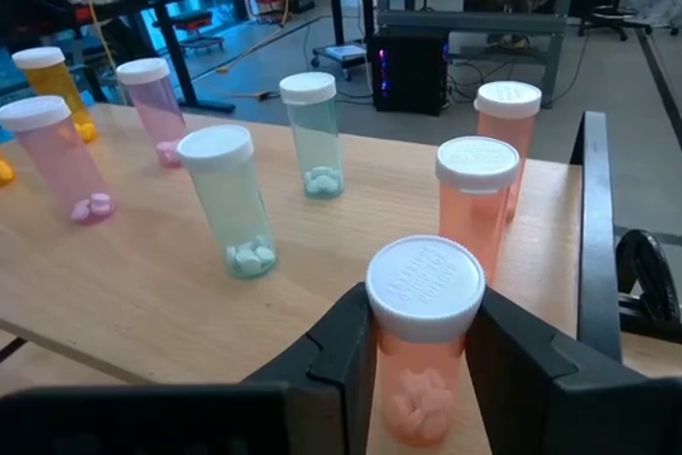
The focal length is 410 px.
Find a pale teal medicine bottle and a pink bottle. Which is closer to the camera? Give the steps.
Pale teal medicine bottle: pixel (215, 151), depth ≈ 14.4 cm
Pink bottle: pixel (35, 118), depth ≈ 18.3 cm
Comparison: 14.4 < 18.3
Answer: pale teal medicine bottle
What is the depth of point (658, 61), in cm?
335.3
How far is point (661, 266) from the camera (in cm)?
31.8
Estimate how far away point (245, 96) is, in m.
3.103
